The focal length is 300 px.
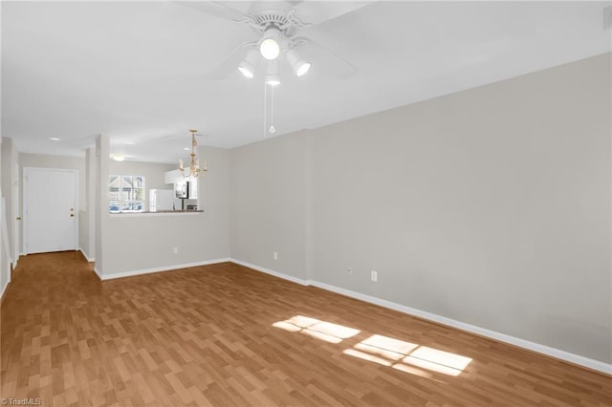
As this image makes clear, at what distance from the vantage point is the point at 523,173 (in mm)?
2689

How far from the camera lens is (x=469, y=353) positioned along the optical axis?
8.47 feet

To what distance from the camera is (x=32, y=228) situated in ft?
22.8

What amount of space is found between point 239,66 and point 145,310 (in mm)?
3166

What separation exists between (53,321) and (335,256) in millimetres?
3389

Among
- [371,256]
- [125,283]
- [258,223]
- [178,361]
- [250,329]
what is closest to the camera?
[178,361]

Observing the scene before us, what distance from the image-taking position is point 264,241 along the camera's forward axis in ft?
18.2

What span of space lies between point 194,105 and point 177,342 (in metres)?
2.53

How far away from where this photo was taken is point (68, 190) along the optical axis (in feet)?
24.1

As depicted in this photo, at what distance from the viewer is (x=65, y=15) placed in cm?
177

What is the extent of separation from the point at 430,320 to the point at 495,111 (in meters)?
2.23

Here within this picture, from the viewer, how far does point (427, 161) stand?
11.0ft

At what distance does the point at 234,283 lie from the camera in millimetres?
4801

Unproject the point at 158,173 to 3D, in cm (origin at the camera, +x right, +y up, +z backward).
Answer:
(-436, 89, -891)

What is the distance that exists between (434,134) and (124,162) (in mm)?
8200

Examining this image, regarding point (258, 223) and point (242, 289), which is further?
point (258, 223)

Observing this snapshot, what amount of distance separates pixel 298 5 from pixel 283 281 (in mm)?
4231

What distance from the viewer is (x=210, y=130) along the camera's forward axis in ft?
15.6

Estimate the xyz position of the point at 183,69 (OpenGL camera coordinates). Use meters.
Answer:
(-1.03, 1.12, -2.52)

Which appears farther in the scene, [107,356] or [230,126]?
[230,126]

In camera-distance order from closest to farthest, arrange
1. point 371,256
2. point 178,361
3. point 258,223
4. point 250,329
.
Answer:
point 178,361 → point 250,329 → point 371,256 → point 258,223

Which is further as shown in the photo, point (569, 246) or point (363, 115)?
point (363, 115)

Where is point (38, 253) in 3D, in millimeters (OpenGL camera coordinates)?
(-6220, -1168, -7023)
